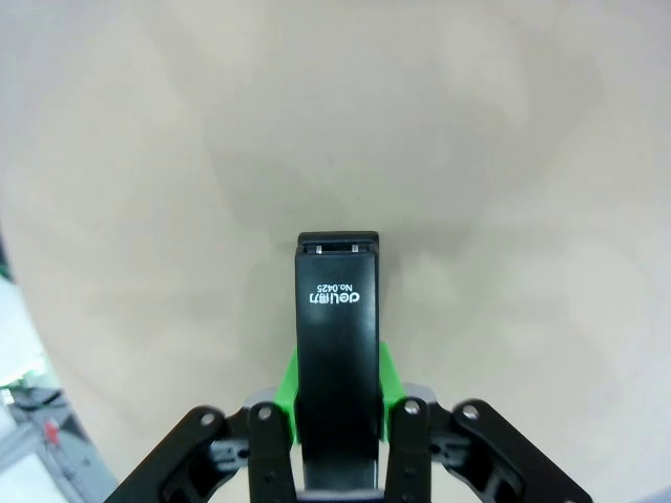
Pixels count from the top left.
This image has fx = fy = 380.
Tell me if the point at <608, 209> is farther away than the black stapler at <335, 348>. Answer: yes
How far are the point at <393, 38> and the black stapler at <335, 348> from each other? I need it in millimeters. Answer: about 128 millimeters
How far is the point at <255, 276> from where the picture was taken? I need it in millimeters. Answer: about 187 millimeters
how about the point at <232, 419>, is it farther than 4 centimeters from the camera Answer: yes
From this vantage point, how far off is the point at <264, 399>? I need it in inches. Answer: about 4.5 inches
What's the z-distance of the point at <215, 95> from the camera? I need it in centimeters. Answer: about 16.6 centimeters
